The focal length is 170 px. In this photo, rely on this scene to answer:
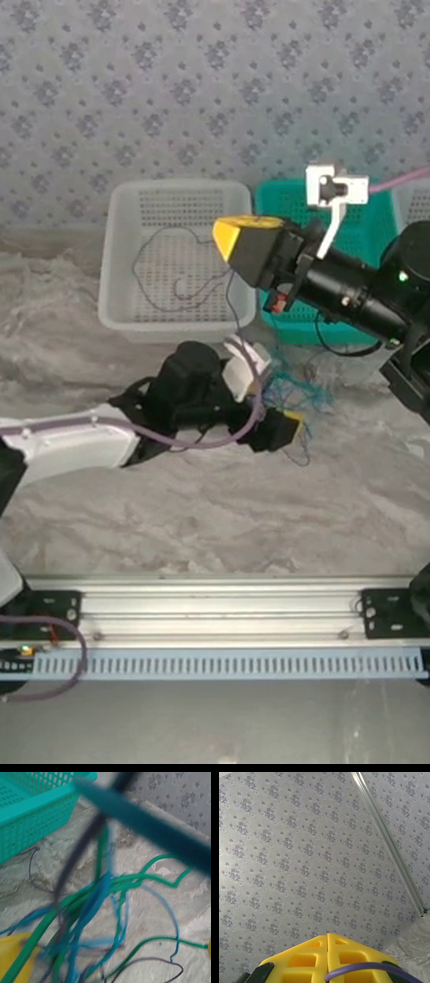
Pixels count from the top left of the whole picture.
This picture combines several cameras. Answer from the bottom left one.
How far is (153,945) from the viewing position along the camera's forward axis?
23.7 cm

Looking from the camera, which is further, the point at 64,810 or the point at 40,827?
the point at 64,810

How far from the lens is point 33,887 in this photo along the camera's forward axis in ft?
0.824

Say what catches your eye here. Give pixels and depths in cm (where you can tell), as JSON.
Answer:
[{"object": "green cable", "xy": [155, 877]}, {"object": "teal basket", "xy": [21, 816], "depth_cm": 18.7}, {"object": "blurred dark-teal strand", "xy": [162, 833]}]

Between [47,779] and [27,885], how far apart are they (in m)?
0.211

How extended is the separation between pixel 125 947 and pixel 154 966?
4.4cm

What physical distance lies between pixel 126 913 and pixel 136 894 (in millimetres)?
41

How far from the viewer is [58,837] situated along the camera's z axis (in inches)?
12.65

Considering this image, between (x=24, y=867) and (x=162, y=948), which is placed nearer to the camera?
(x=162, y=948)

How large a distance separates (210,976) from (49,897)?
249 mm

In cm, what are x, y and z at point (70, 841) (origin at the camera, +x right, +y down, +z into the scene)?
(-6.4, -6.6, 32.2)

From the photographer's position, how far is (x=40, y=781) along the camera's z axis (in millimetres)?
341

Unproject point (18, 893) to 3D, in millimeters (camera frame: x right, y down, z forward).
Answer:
(-117, 22, 242)

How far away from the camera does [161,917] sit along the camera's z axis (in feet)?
0.876

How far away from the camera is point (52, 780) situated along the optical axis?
32.7 cm

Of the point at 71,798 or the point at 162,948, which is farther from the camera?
the point at 71,798

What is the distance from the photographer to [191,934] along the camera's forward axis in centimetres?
26.0

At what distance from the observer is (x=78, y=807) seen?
38.8 centimetres
